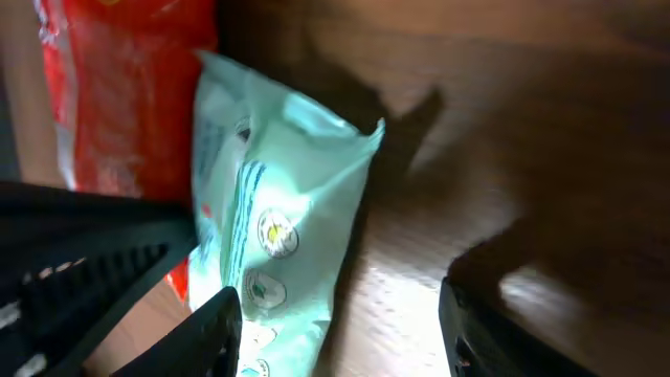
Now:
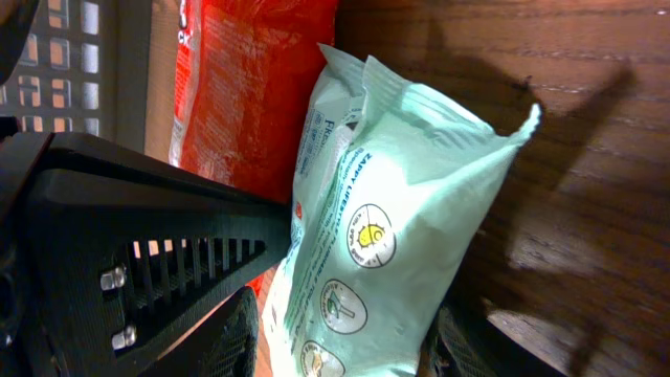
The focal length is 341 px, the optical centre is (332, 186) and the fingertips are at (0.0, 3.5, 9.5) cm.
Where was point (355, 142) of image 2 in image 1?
[249, 154]
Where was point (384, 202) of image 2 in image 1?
[282, 206]
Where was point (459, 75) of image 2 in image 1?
[326, 80]
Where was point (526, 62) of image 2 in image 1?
[374, 70]
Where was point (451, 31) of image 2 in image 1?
[318, 40]
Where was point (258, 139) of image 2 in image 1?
[157, 143]
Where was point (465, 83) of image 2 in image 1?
[332, 85]
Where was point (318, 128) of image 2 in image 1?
[211, 134]
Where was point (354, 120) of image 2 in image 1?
[244, 129]
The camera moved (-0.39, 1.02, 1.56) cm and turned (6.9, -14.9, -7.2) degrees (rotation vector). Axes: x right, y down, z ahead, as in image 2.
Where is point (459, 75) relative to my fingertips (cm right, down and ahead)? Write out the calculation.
Match in image 1: (326, 80)
Lens distortion: small
With the camera's turn undone = (326, 80) rotated by (-6.9, 14.9, 7.2) degrees = (426, 127)
Parallax in y = 127 - 75 = 52 px
Pixels from centre = 127 - 186 = -59 px
Depth = (focal length * move down - pixels from centre * move ahead) / parallax = (341 * 1.02 - (-59) * 1.56) / 52 = (347.82 - (-92.04)) / 52 = 439.86 / 52 = 8.5 cm
Right of the camera = (x - centre x) * depth / focal length = (459 - 332) * 8.5 / 341 = 3.2 cm
Down from the camera = (y - centre y) * depth / focal length = (75 - 186) * 8.5 / 341 = -2.8 cm
From the fingertips = (right, down, depth) - fingertips = (3.2, -2.8, 8.5) - (0.0, 3.5, 9.5) = (3.2, -6.3, -1.0) cm
Between the fingers? no
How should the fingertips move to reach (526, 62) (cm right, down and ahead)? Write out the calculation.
Match in image 1: (374, 70)
Lens distortion: small
With the camera's turn undone = (374, 70) rotated by (-6.9, 14.9, 7.2) degrees = (479, 120)
Parallax in y = 120 - 62 = 58 px
Pixels from centre = 120 - 186 = -66 px
Depth = (focal length * move down - pixels from centre * move ahead) / parallax = (341 * 1.02 - (-66) * 1.56) / 58 = (347.82 - (-102.96)) / 58 = 450.78 / 58 = 7.8 cm
Right of the camera = (x - centre x) * depth / focal length = (526 - 332) * 7.8 / 341 = 4.4 cm
Down from the camera = (y - centre y) * depth / focal length = (62 - 186) * 7.8 / 341 = -2.8 cm
From the fingertips = (right, down, depth) - fingertips = (4.4, -2.8, 7.8) - (0.0, 3.5, 9.5) = (4.4, -6.3, -1.7) cm
Between the fingers? no
